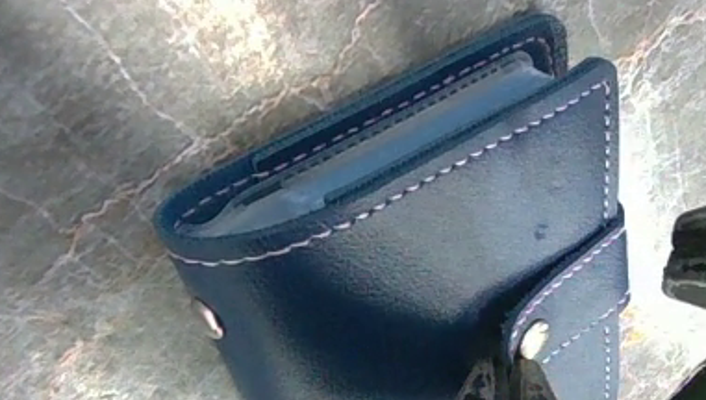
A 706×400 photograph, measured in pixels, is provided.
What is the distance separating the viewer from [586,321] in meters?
0.155

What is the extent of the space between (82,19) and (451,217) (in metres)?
0.057

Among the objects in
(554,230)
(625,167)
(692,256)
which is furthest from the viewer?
(625,167)

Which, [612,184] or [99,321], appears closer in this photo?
[99,321]

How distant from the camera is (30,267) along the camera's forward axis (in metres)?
0.114

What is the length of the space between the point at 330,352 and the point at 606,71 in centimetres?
6.5

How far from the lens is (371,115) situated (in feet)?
0.411

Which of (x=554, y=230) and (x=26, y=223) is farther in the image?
(x=554, y=230)

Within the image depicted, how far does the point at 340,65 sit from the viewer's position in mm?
123

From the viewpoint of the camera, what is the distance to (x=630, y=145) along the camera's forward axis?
0.165 meters

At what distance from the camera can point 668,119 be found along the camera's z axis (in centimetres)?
16.7

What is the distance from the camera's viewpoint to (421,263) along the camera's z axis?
12.9cm

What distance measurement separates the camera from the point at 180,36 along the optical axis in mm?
110

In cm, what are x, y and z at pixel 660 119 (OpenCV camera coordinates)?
(6.6, -1.8, 16.6)

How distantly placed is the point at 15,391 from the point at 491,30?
8.9 centimetres

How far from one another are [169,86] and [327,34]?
0.075 ft

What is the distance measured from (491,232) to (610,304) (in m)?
0.042

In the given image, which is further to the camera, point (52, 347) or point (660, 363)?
point (660, 363)

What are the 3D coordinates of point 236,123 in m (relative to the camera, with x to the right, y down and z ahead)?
(-0.015, -0.010, 0.119)

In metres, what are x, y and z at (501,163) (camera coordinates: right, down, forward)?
(0.024, -0.006, 0.128)

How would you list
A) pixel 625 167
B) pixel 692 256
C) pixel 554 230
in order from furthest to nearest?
pixel 625 167, pixel 554 230, pixel 692 256

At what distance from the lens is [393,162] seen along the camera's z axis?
4.81 inches
